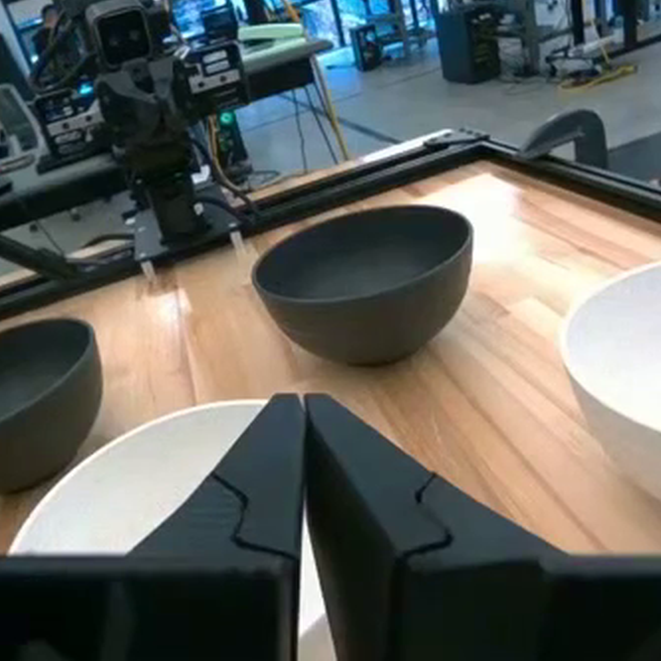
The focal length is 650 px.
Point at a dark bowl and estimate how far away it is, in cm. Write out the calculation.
Pixel: (403, 247)
Edges: (255, 285), (465, 285)
Size in the image = 465 − 255 = 210 px
Real size ≈ 14.5 cm
Depth = focal length × real size ÷ size in the image = 650 × 14.5 ÷ 210 = 44.9 cm
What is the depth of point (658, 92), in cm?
362.2
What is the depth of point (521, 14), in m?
4.63
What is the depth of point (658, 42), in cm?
434.4
